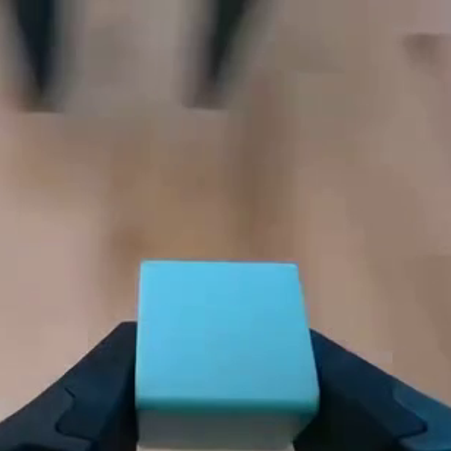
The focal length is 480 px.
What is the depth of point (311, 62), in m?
0.23
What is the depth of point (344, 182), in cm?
19.5
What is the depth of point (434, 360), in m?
0.16
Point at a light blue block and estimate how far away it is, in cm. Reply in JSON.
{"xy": [224, 356], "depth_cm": 8.1}
